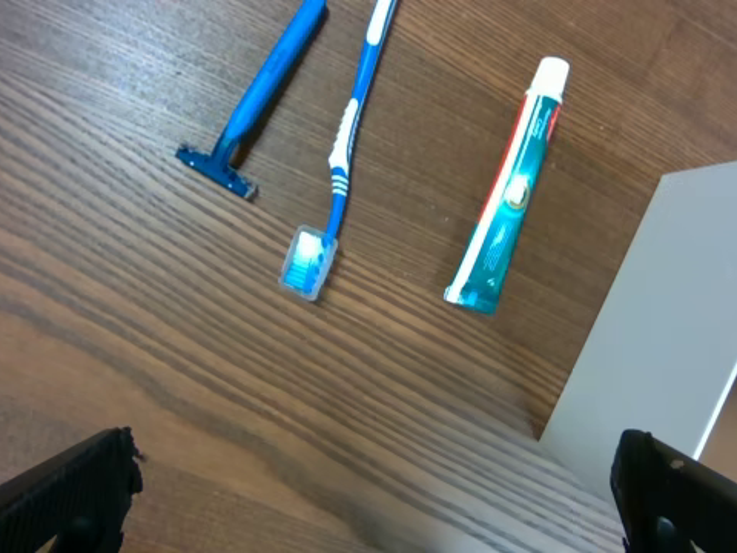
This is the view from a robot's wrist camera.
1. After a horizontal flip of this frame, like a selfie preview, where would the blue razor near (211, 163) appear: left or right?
right
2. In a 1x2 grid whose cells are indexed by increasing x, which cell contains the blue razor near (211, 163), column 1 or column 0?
column 0
